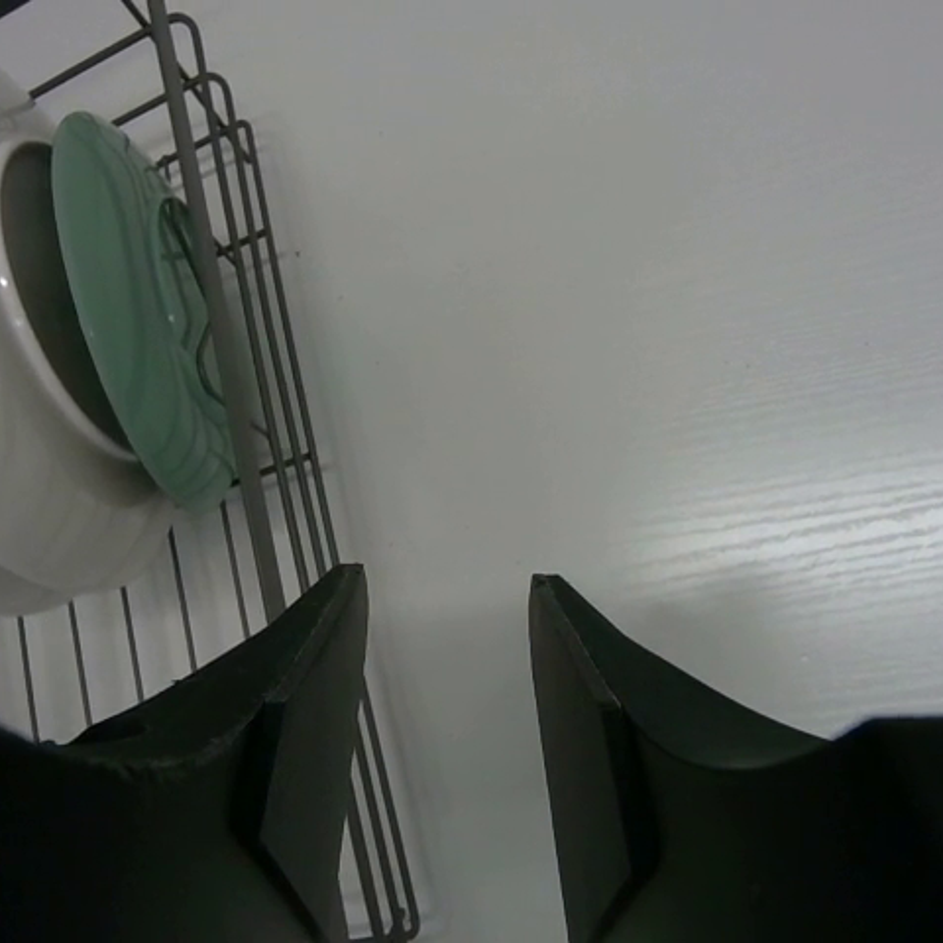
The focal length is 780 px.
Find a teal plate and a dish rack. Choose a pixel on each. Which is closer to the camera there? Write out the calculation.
Teal plate: at (124, 230), depth ~ 24.9 cm
Dish rack: at (270, 413), depth ~ 34.7 cm
Comparison: 24.9 < 34.7
Answer: teal plate
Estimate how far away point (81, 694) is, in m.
0.369
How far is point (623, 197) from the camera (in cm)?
32.3
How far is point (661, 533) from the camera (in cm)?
29.8
